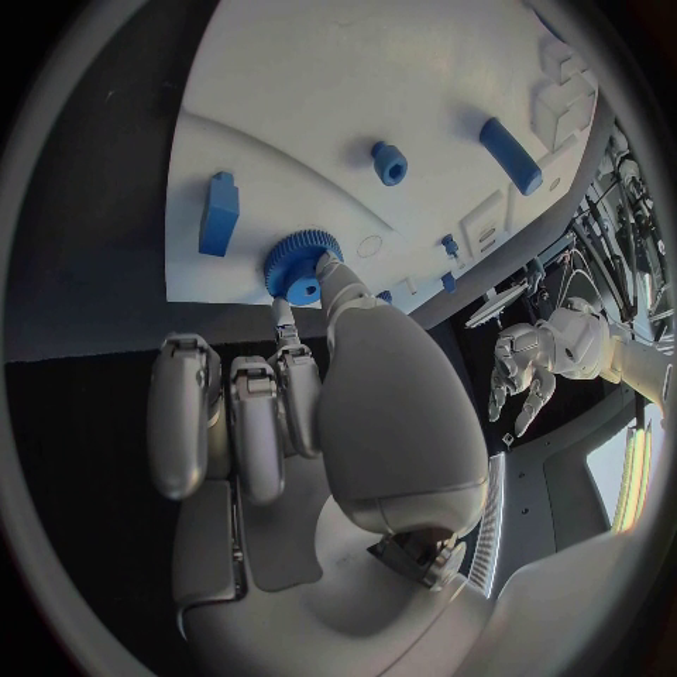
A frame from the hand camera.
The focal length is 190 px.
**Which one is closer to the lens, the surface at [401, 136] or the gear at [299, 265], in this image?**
That's the surface at [401, 136].

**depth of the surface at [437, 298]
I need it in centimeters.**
Close to 37.3 centimeters.

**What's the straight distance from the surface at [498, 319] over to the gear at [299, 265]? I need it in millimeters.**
Roughly 2532 millimeters in a straight line.

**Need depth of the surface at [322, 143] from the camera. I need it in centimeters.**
It's roughly 6.2 centimeters from the lens.

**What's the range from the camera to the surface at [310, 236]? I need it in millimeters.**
That's 115 millimeters.

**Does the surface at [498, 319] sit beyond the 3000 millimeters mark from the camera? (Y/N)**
N

